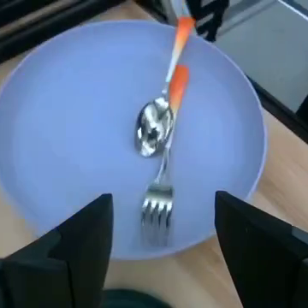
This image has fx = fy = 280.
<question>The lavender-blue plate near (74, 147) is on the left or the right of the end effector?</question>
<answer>left</answer>
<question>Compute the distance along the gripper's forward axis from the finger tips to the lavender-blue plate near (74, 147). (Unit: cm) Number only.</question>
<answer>15.4</answer>
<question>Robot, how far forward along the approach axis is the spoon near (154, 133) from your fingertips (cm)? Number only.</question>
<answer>15.3</answer>
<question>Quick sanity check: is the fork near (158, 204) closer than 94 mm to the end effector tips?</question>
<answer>No</answer>
